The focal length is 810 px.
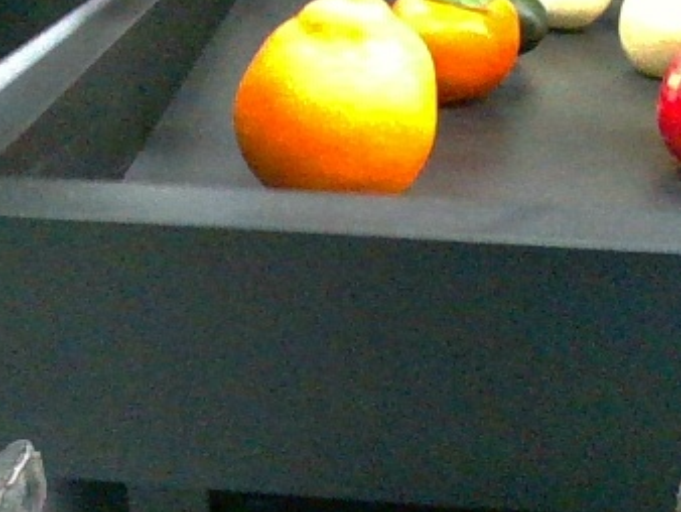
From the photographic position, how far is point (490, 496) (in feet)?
0.752

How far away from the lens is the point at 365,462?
0.741ft

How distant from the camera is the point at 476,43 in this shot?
0.495 meters

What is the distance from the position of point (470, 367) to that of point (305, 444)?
51 millimetres

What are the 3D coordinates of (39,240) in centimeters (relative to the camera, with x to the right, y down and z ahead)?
(-7.7, -0.4, 20.1)

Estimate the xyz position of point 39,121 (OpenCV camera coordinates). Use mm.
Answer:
(-100, -44, 264)

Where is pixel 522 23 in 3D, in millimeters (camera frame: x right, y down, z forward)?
(126, -161, 577)

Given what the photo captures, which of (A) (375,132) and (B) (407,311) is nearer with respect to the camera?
(B) (407,311)

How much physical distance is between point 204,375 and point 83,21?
0.760ft

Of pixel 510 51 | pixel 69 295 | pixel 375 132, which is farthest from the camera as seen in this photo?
pixel 510 51

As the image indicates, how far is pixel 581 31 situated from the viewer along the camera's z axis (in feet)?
2.368

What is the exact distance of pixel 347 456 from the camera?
225 mm

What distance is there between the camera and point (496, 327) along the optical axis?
209 mm

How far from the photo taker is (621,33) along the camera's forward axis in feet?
1.947

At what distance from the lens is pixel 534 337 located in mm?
210

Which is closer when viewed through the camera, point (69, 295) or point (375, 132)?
point (69, 295)

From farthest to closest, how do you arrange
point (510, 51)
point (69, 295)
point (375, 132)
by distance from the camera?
point (510, 51) → point (375, 132) → point (69, 295)

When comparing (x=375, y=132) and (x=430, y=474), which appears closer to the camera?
(x=430, y=474)

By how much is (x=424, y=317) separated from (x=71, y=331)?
0.094 metres

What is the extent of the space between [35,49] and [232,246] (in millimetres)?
185

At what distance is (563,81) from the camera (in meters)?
0.577

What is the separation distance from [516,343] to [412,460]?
4.5cm

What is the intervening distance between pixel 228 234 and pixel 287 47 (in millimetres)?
153
